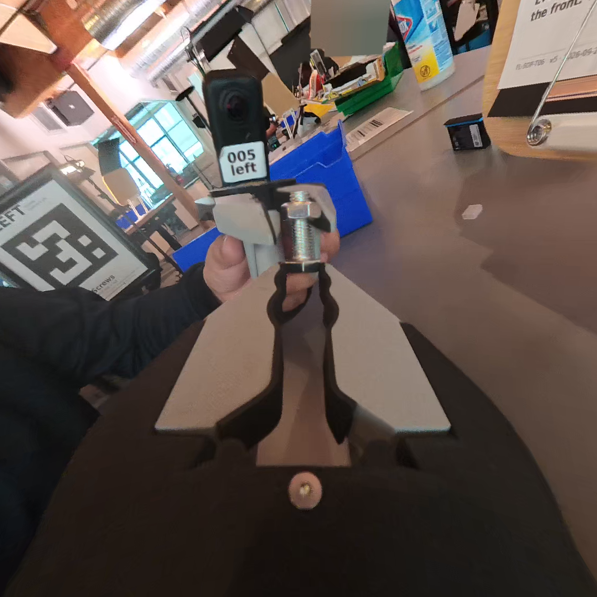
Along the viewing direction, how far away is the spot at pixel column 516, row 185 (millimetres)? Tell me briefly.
It's 267 mm away.
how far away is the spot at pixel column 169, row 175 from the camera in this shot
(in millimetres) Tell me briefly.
4969 mm or so.
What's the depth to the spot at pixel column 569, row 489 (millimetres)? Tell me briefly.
I'd say 117 mm.
